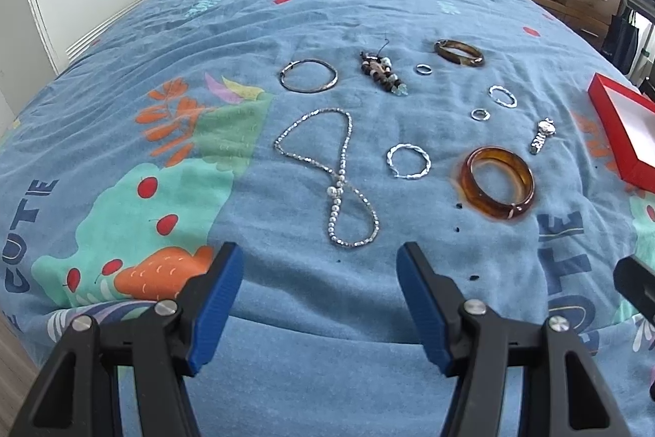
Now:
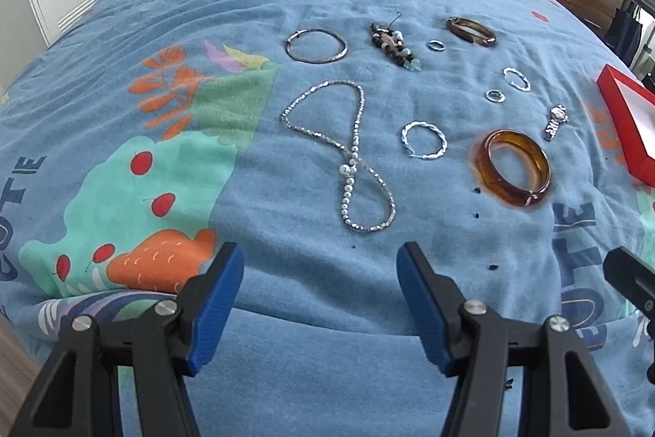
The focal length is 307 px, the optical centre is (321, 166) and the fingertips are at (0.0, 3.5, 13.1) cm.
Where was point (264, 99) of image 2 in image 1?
[259, 127]
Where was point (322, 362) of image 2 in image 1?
[305, 364]
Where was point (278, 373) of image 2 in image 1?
[264, 373]
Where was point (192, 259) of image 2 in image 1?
[192, 271]
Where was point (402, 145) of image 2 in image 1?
[387, 166]
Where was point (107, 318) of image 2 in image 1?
[110, 321]
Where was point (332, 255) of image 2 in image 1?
[317, 268]
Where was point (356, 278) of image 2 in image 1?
[339, 289]
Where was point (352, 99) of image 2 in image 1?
[341, 125]
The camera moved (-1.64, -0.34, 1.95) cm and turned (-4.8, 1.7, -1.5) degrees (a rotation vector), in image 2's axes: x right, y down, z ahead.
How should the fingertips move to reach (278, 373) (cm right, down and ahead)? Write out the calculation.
In image 1: (264, 373)
Lens distortion: too large to triangulate
Depth by eye ≈ 13.6 cm
Right of the camera ≈ -2.3 cm
Down from the camera ≈ 11.1 cm
From the fingertips = (right, down, depth) − fingertips = (-2.3, 11.1, 13.6) − (0.0, 3.5, 13.1) = (-2.3, 7.6, 0.5) cm
Between the fingers? no
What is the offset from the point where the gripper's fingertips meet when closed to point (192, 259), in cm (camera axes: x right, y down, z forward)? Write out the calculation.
In image 1: (192, 271)
Lens distortion: too large to triangulate
Depth by eye ≈ 17.6 cm
Right of the camera ≈ -8.1 cm
Down from the camera ≈ 5.9 cm
From the fingertips = (right, down, depth) − fingertips = (-8.1, 5.9, 17.6) − (0.0, 3.5, 13.1) = (-8.1, 2.4, 4.5) cm
Between the fingers? no
